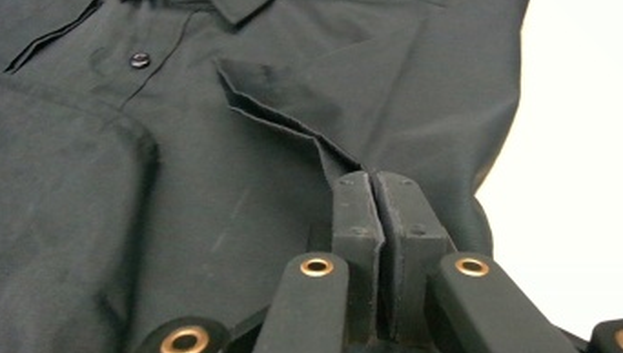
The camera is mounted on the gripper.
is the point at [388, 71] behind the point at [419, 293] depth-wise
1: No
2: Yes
2: Yes
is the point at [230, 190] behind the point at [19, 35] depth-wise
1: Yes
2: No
2: No
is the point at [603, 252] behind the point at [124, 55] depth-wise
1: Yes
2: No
2: No
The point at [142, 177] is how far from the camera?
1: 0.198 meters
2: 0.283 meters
1: 0.198 meters
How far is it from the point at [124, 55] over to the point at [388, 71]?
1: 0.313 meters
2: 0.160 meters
2: 0.160 meters
